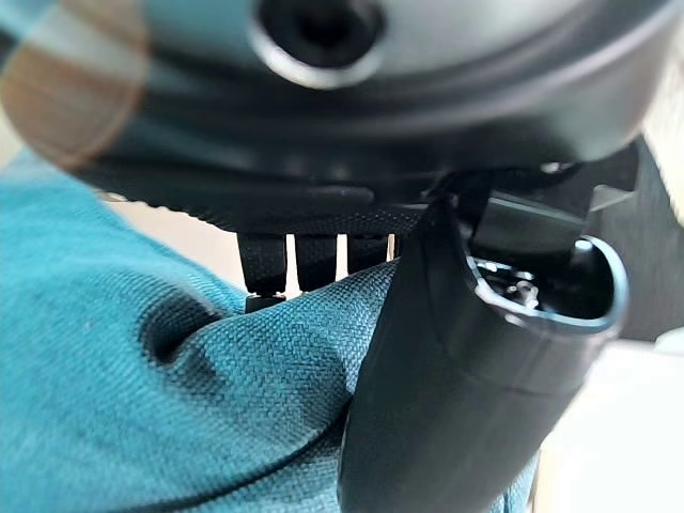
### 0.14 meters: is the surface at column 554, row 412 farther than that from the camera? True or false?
False

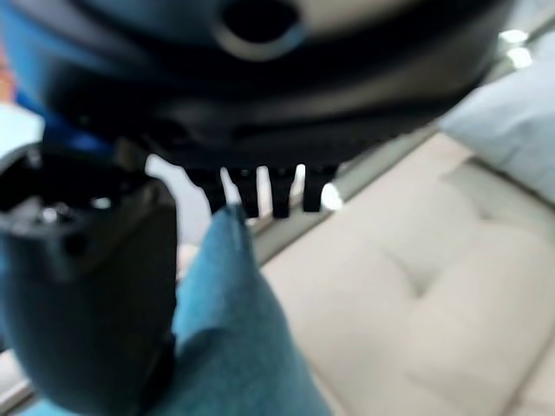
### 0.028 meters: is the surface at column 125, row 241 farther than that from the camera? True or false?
True

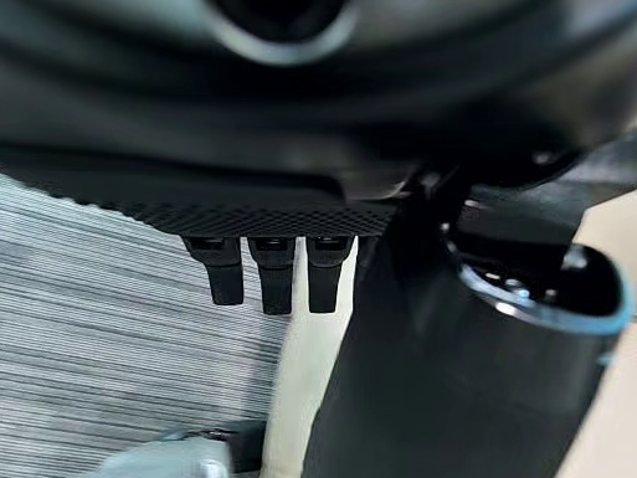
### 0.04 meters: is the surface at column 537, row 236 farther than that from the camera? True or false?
True

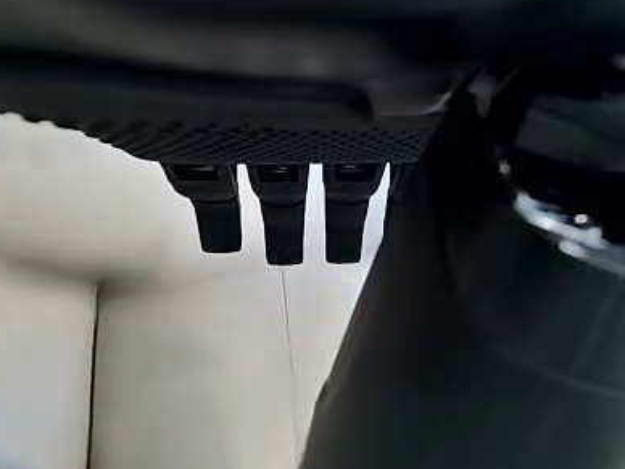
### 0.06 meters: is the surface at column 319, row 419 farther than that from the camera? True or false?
True

